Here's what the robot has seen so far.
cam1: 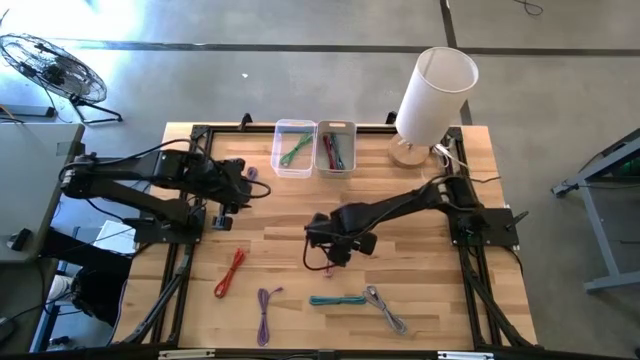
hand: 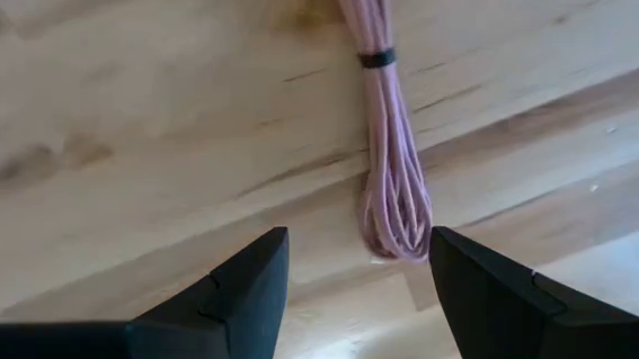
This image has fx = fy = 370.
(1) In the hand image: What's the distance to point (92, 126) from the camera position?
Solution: Approximately 13.7 cm.
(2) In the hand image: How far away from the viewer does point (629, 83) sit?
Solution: Approximately 15.4 cm.
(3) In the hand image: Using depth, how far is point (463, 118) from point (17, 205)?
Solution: Approximately 18.4 cm.
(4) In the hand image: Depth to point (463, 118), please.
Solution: Approximately 15.2 cm.
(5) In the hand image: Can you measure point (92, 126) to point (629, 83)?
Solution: Approximately 22.1 cm.
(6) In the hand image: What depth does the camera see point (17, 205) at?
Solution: Approximately 14.6 cm.
